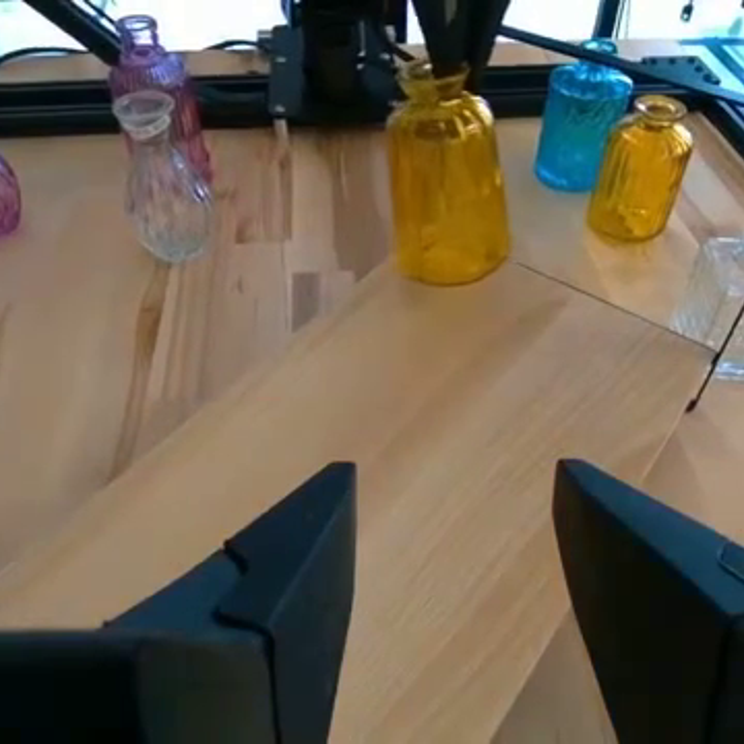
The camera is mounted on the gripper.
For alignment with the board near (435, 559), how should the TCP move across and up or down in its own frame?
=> You'd move 0.005 metres to the right and 0.119 metres down.
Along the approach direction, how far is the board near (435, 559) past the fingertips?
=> The board near (435, 559): 0.146 metres.
